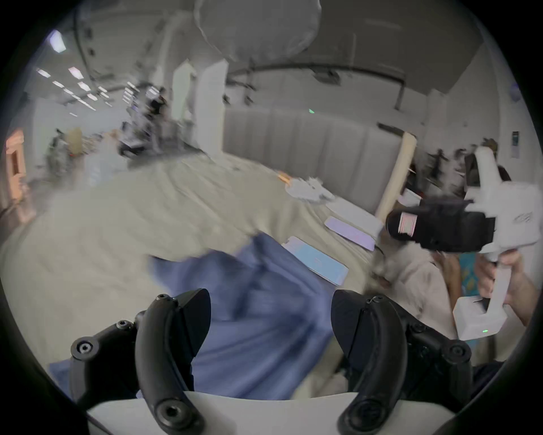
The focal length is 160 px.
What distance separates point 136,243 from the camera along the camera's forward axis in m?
0.28

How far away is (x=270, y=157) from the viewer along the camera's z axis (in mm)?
851

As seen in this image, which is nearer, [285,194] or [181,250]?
[181,250]

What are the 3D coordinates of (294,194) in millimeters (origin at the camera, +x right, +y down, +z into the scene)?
(91, -92, 625)

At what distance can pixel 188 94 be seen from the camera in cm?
269.7

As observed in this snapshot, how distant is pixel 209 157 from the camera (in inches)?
36.62

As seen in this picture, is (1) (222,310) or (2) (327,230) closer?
(1) (222,310)

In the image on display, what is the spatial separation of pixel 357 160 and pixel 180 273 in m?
0.71

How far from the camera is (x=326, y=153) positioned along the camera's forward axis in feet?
2.18

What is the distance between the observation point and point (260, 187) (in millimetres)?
641

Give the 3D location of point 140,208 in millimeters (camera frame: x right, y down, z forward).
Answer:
(-396, -29, 383)

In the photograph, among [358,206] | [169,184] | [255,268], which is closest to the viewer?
[255,268]

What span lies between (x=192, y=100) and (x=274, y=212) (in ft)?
12.72

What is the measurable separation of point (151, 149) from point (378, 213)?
4342mm

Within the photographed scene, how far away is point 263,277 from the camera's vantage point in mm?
284

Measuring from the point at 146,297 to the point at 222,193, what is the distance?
41.4cm

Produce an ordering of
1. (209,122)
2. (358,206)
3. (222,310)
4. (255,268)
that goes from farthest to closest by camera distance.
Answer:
(209,122)
(358,206)
(255,268)
(222,310)

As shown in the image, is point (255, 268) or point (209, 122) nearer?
point (255, 268)

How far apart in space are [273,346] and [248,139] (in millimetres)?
984

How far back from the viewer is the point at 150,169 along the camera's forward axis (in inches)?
25.48

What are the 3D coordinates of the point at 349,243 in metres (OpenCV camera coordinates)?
(0.222, 0.073, 0.425)

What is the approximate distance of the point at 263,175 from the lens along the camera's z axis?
0.77 meters

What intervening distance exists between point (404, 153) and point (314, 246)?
1.728ft
